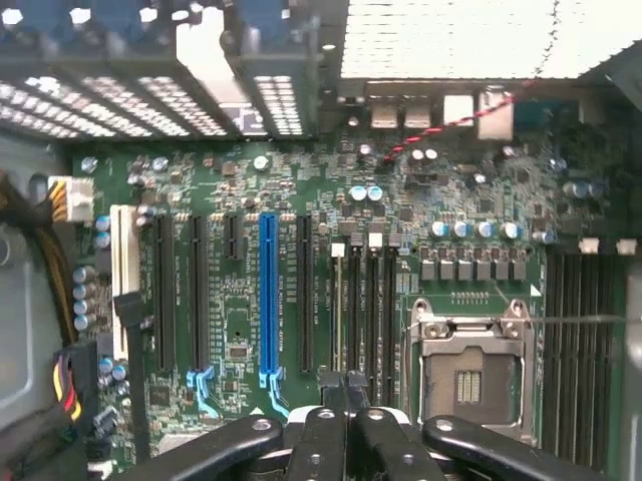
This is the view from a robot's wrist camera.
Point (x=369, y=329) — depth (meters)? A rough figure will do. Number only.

0.23

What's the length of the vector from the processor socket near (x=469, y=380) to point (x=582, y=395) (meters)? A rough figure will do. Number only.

0.07

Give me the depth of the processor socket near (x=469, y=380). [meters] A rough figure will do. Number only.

0.23

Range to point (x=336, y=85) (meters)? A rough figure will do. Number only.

0.19

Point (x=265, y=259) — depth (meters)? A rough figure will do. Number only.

0.22

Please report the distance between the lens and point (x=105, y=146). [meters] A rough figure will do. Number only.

0.23

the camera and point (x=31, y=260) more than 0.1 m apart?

yep

